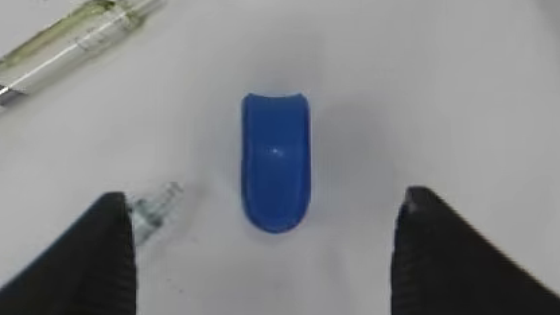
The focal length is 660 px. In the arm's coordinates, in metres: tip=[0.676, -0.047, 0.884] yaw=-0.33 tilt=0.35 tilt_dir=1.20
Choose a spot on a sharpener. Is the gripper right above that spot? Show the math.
Sharpener: pixel (277, 156)
Spot straight below the gripper: (252, 144)
Offset right in the picture ≈ 0.007 m
Offset up in the picture ≈ -0.003 m
Picture right, in the arm's axes = (cos(yaw), sin(yaw)) = (cos(-0.33), sin(-0.33)) = (0.946, -0.324)
Picture up, in the arm's axes = (-sin(yaw), cos(yaw)) = (0.324, 0.946)
Move = offset right × picture right + offset up × picture up = 0.007 × (0.946, -0.324) + (-0.003) × (0.324, 0.946) = (0.006, -0.005) m
Goal = tip + move = (0.676, -0.047) + (0.006, -0.005) = (0.682, -0.052) m
Length of the move = √(0.006² + (-0.005)²) = 0.008 m
Lined up (within 0.02 m)? 0.008 < 0.02, so yes
